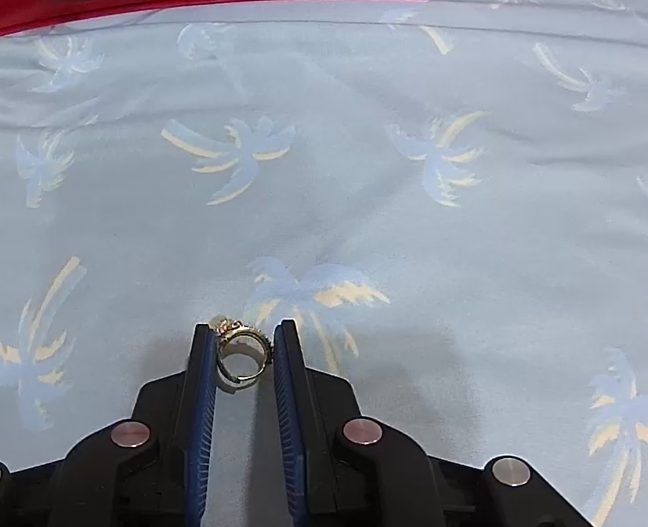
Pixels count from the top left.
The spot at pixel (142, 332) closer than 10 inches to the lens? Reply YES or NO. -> YES
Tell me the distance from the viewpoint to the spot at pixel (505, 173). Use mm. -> roughly 166 millimetres
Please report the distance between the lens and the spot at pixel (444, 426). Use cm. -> roughly 12.1 centimetres
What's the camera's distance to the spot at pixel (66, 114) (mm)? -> roughly 193 millimetres
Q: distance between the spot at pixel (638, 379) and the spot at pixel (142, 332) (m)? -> roughly 0.152 metres
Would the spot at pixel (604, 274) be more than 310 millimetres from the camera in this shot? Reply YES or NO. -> NO
